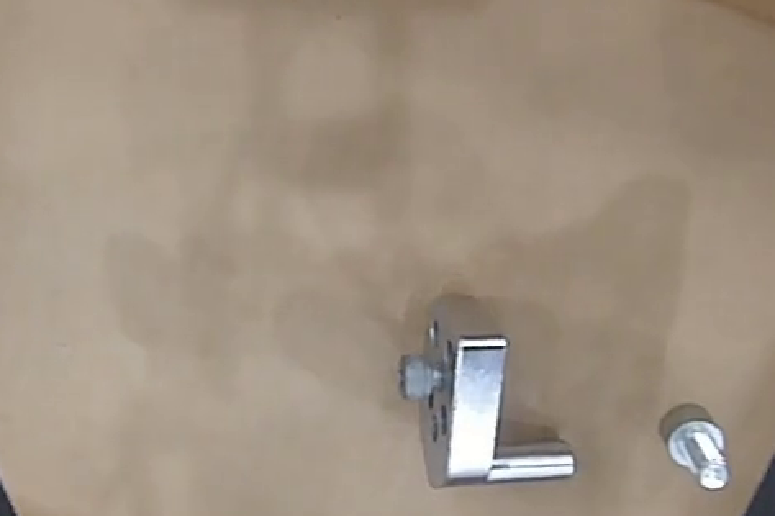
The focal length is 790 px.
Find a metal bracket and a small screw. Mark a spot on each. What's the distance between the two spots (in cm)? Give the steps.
Metal bracket: pixel (456, 379), depth ≈ 16.0 cm
Small screw: pixel (690, 433), depth ≈ 17.9 cm
Gap in the image plane ≈ 5.7 cm
Depth gap = 17.9 - 16.0 = 1.9 cm
Straight-line distance = √(gap in the image plane² + depth gap²) = √(5.7² + 1.9²) = 6.0 cm
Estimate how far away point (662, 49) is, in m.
0.16
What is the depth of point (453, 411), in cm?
16.3
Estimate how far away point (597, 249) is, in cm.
17.1
